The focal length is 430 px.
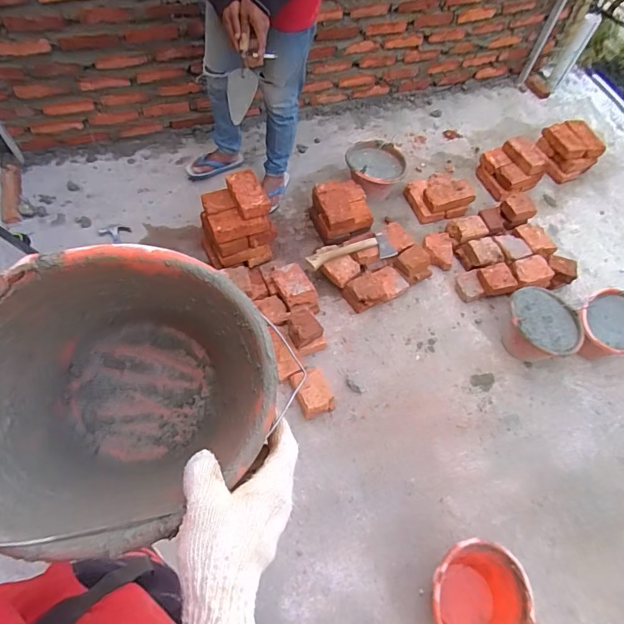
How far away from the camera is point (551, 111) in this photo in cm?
198.6

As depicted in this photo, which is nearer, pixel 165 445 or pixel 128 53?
pixel 165 445

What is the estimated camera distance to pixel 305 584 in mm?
1124

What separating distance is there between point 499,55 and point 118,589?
7.552ft

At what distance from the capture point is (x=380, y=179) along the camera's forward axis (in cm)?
163.1

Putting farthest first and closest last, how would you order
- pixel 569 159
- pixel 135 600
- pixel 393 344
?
1. pixel 569 159
2. pixel 393 344
3. pixel 135 600

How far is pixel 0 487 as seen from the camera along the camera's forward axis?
342mm

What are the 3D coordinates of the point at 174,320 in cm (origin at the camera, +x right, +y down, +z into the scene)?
(-15.0, 0.9, 47.1)

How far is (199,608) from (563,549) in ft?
4.09

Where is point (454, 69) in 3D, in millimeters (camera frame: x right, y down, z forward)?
(641, -1091, 1951)

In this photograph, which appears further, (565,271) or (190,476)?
(565,271)

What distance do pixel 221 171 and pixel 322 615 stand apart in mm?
1563

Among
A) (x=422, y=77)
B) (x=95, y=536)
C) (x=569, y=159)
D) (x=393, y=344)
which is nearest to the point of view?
(x=95, y=536)

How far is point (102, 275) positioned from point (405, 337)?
1227mm

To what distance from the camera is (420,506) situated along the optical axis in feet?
4.00

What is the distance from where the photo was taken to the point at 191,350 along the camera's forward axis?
49.2 cm

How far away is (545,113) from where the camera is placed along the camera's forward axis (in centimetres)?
197.5

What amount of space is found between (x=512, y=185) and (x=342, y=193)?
26.79 inches

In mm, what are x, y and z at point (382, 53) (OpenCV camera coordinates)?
(292, -1075, 1802)

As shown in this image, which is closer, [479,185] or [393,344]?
[393,344]

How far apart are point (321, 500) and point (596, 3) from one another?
2.20 metres

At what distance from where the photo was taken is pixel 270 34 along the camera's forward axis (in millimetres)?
1222

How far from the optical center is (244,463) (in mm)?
334
